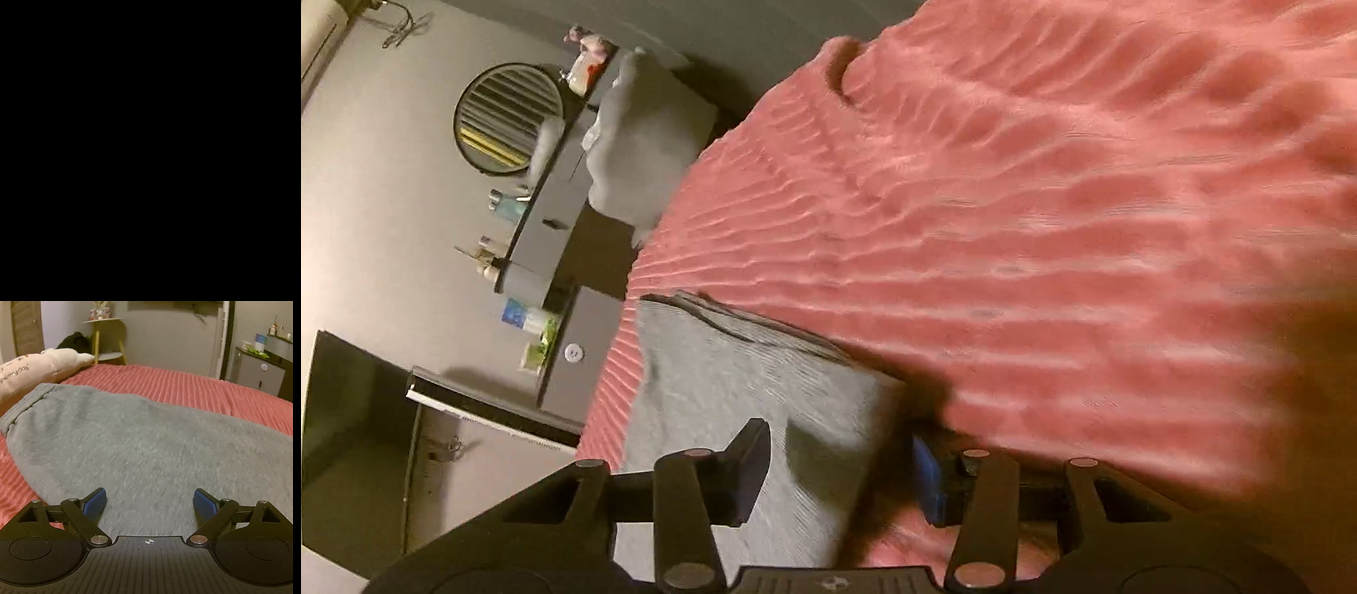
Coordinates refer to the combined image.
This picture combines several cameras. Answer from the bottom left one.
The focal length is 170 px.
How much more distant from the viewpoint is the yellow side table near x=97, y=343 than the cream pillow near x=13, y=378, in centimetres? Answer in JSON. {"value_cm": 113.9}
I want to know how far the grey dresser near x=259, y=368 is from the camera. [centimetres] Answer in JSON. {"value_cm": 105.4}
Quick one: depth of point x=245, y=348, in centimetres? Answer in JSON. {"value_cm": 118.7}
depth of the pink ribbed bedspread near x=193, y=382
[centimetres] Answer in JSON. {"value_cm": 41.0}
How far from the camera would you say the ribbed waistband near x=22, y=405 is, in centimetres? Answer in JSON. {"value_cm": 24.8}
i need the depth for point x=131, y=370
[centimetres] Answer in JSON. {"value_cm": 46.3}
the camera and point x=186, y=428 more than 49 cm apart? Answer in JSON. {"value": false}
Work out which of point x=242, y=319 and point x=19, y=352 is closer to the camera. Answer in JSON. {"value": "point x=242, y=319"}
